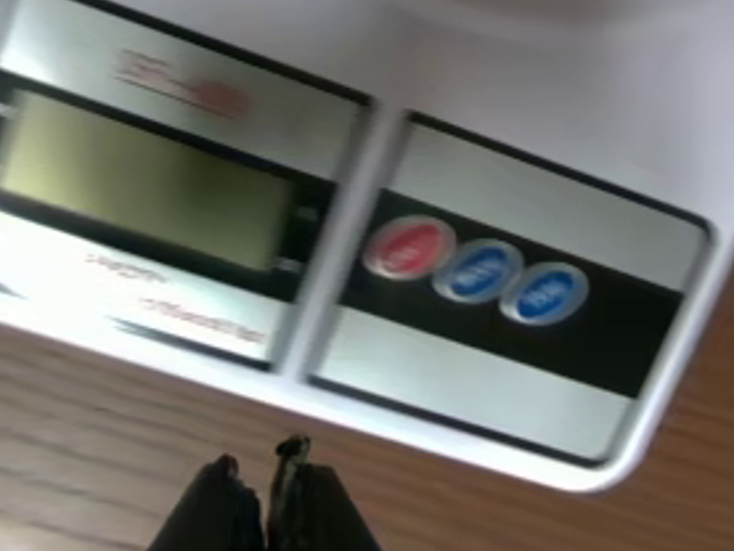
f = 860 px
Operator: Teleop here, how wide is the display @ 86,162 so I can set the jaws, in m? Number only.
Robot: 0.018
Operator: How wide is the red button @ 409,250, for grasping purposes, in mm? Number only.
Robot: 14
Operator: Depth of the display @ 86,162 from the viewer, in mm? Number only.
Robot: 154
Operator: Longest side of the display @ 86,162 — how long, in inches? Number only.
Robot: 2.0
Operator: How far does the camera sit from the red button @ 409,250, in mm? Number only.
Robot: 163
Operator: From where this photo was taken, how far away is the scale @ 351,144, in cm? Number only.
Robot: 15.8
